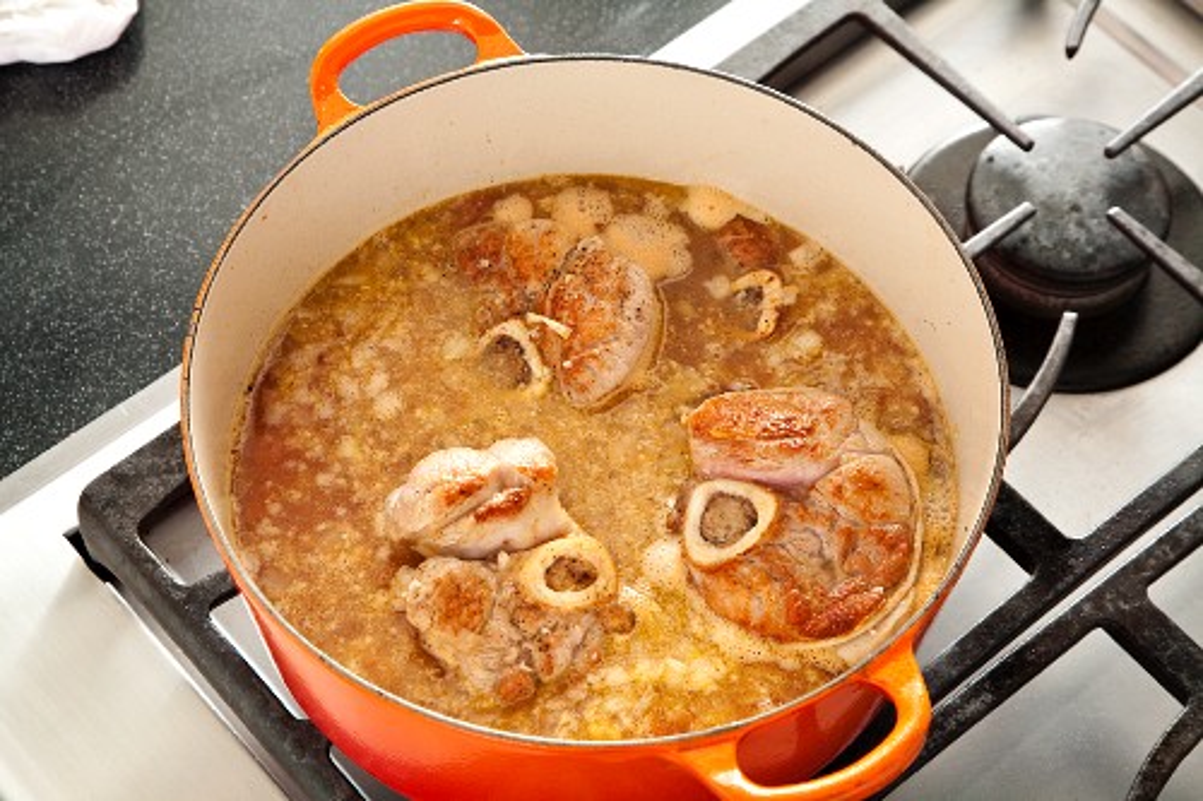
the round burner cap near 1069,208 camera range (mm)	998
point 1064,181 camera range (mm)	1005
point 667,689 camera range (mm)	881
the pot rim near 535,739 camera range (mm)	786
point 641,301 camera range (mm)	963
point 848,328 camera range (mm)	983
